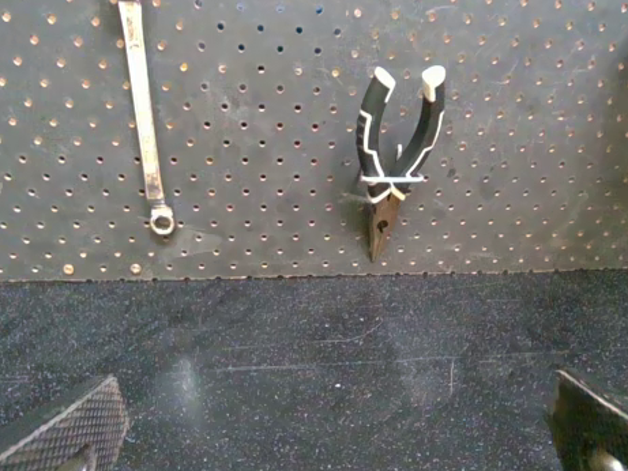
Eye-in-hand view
Input: I need the actual distance from the wrench at (142,100) to the spot at (357,291), not the on-screen one. Don't guess: give "N/A" if it isn't shown.
Output: about 216 millimeters
Input: The spot at (501,59) — depth?
Output: about 316 millimeters
